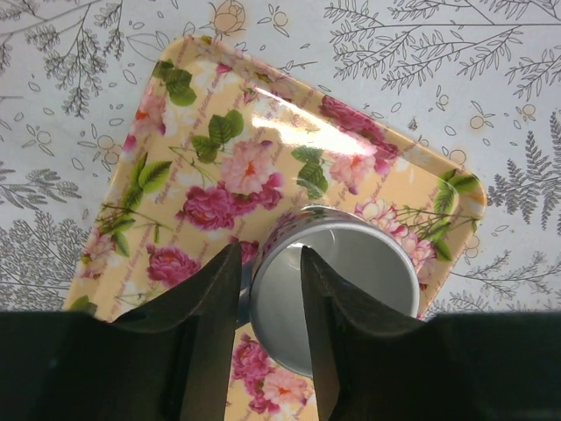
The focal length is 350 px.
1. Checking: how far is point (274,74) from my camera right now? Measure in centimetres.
Approximately 19.0 cm.
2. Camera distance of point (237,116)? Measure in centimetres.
Approximately 20.5 cm.
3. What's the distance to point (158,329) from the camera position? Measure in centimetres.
Approximately 6.2 cm.
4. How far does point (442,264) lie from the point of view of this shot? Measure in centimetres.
Approximately 22.2 cm.
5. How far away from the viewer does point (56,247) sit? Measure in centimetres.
Approximately 22.2 cm.
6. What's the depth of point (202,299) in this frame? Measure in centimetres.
Approximately 8.8 cm.
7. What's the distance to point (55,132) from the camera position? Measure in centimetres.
Approximately 20.6 cm.
